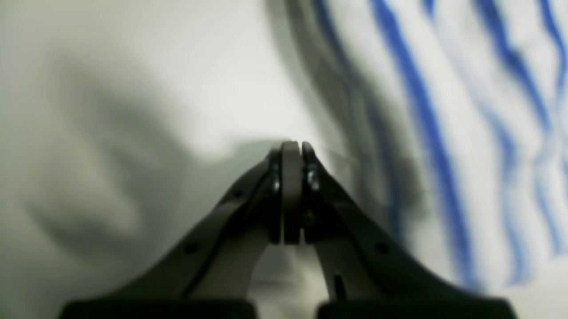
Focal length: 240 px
**Question:** Tell me the distance from the camera to the point at 41,142.
**Answer:** about 14.7 cm

**Question:** How much further away from here is the point at 222,21 than the point at 439,87?
**Answer:** about 2.2 cm

**Question:** The point at 183,74 is it farther from camera than the point at 37,113?
**Answer:** no

